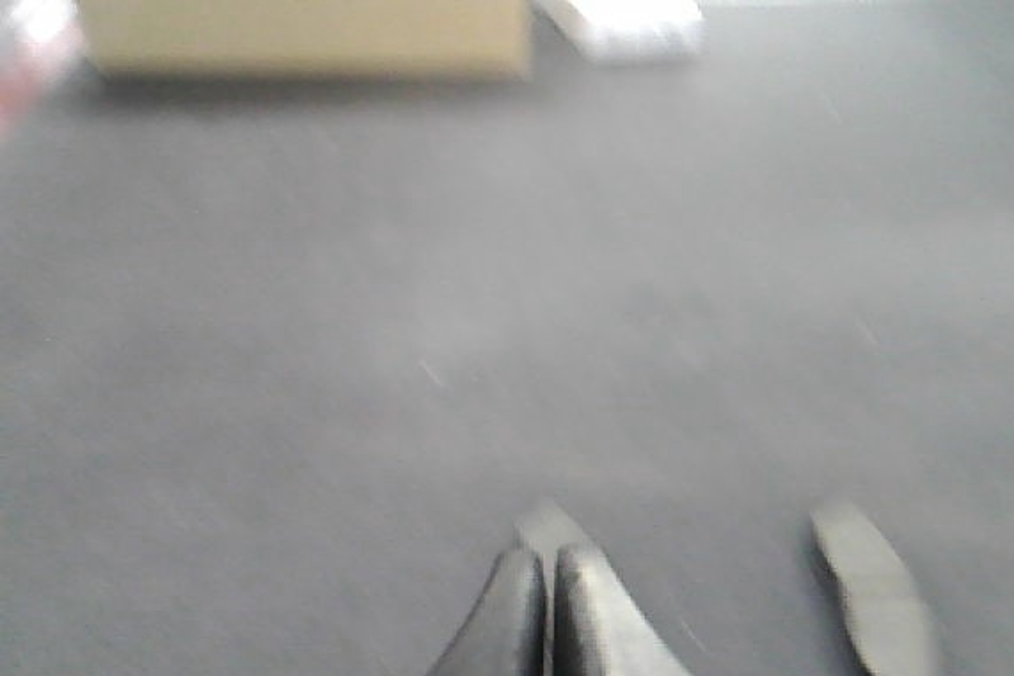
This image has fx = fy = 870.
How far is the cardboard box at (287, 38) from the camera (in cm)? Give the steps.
Physical size ≈ 45.9 cm
Endpoints: (87, 38), (530, 38)
Apparent size = 530 − 87 = 443 px
Depth = focal length × physical size ÷ apparent size = 870 × 45.9 ÷ 443 = 90.1 cm
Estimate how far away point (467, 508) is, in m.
0.434
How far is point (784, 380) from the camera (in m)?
0.526
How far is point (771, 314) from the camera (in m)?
0.584
